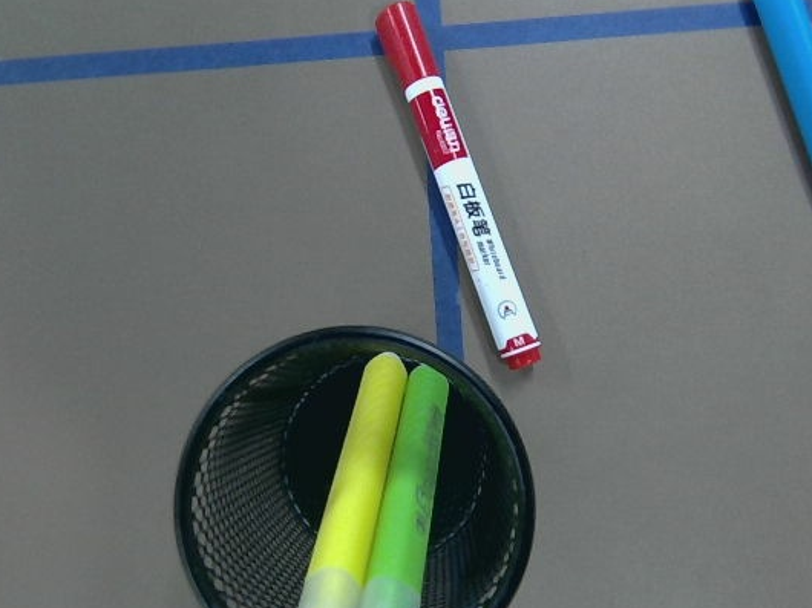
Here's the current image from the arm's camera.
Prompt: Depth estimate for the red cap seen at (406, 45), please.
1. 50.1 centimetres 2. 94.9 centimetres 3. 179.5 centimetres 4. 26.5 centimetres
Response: 4.

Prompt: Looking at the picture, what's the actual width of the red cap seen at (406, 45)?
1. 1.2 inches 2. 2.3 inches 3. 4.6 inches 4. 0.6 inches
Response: 4.

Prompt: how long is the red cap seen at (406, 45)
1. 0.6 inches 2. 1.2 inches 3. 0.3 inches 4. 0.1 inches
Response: 2.

